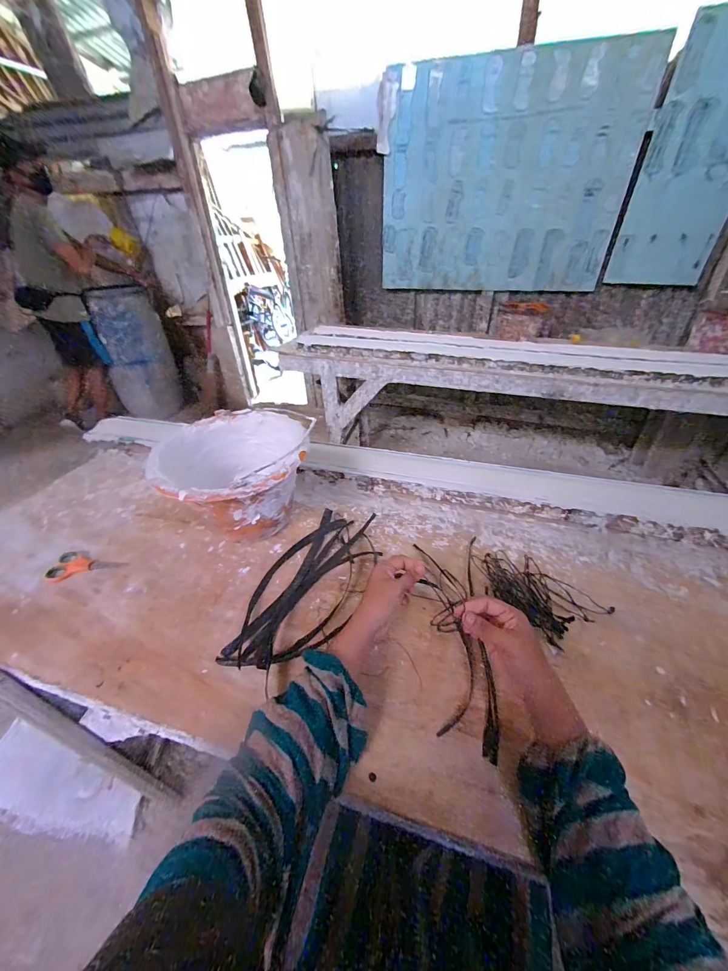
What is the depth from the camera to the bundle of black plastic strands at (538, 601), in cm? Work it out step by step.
Opposite edges: (482, 556), (592, 622)
Physical size across the line of sight ≈ 20.0 cm
Size in the image = √((592 − 482)² + (622 − 556)²) = 128 px
Focal length ≈ 340 px
Distance = focal length × physical size ÷ size in the image = 340 × 20.0 ÷ 128 = 53.1 cm
